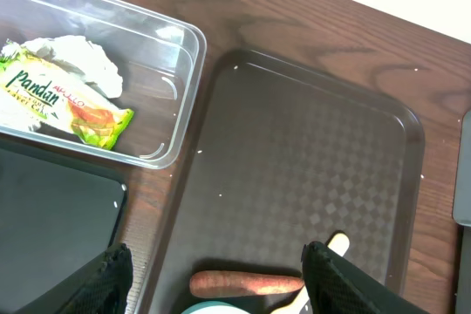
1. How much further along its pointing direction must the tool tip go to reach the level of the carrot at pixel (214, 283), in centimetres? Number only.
13.7
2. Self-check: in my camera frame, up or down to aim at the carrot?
down
